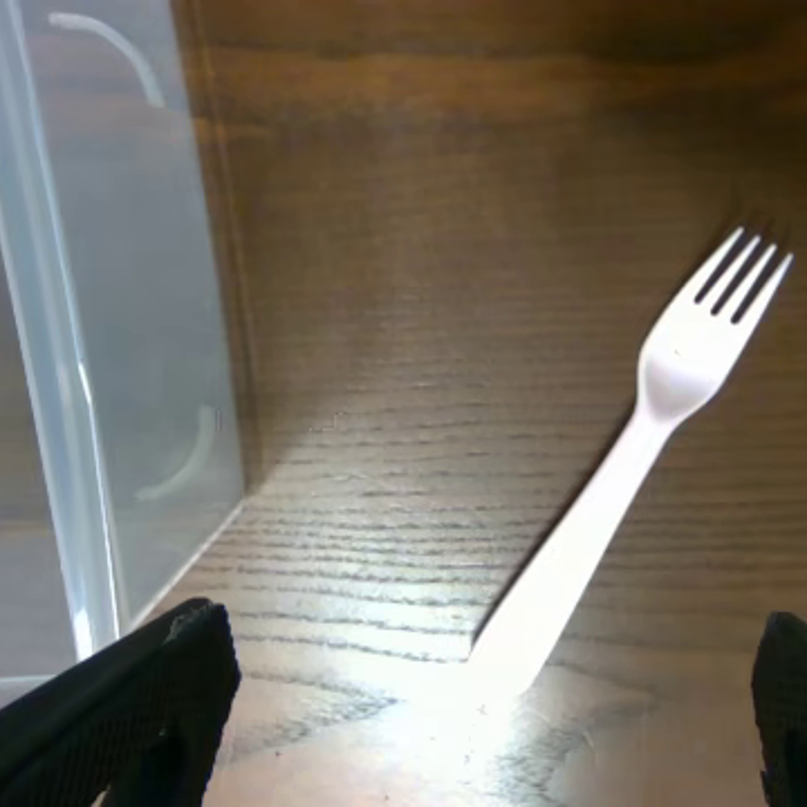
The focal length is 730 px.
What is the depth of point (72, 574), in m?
0.13
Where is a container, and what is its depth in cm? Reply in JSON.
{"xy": [10, 462], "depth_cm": 23.6}
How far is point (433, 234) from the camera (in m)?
0.21
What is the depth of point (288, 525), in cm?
23.4
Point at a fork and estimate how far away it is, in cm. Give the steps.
Position in the image: (711, 314)
Edges: (493, 697), (756, 235)
Size in pixels = sqrt((756 - 493)**2 + (697 - 235)**2) = 532 px
Real size ~ 16.6 cm
Depth = focal length * real size / size in pixels = 730 * 16.6 / 532 = 22.8 cm
